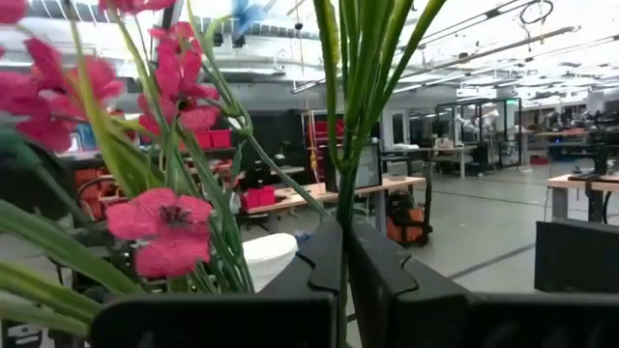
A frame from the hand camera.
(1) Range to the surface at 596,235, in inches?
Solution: 72.8 in.
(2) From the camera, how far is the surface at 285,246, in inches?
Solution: 73.2 in.
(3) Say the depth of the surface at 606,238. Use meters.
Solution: 1.809 m.
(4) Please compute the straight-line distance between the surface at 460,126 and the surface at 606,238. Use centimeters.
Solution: 371.4 cm.
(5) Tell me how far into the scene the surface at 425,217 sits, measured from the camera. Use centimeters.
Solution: 319.1 cm.
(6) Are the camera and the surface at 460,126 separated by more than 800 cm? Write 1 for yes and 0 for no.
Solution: 0
